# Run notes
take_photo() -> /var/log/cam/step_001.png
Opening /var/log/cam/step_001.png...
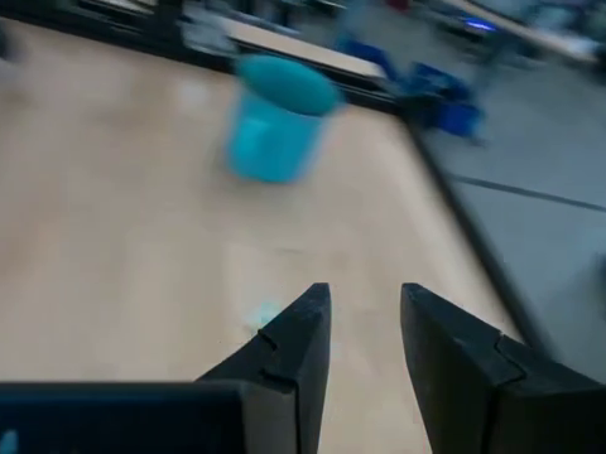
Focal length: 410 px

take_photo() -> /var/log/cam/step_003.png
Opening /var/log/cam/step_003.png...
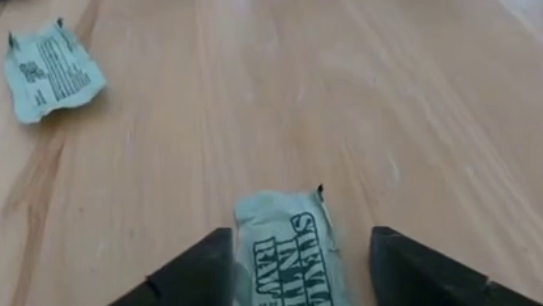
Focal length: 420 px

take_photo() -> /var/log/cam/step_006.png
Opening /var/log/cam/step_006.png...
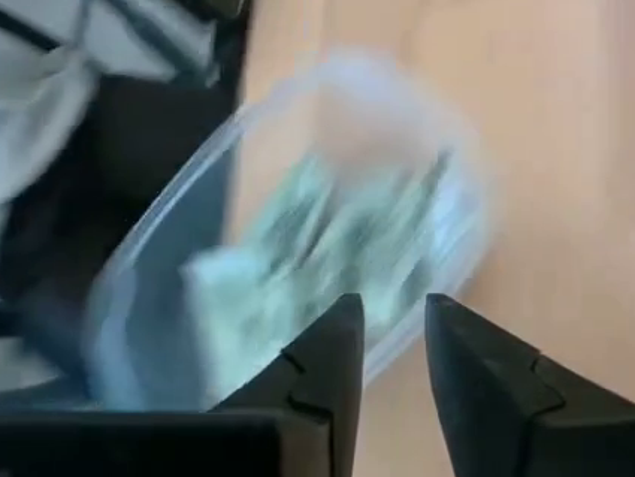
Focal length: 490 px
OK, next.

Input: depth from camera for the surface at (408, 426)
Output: 16.3 cm
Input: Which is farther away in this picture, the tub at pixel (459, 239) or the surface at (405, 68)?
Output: The surface at (405, 68)
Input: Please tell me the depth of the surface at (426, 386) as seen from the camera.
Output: 16.2 cm
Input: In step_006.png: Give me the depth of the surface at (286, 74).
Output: 22.5 cm
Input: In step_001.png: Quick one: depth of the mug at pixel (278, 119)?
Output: 37.8 cm
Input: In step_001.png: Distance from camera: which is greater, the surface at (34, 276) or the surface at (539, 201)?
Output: The surface at (539, 201)
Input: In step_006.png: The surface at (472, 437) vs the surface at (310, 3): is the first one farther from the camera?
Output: No
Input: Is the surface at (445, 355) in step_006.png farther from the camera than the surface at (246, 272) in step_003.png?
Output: No
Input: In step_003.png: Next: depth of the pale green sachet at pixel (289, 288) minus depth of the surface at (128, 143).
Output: -4.1 cm
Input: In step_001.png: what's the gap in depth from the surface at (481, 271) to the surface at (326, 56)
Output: 23.6 cm
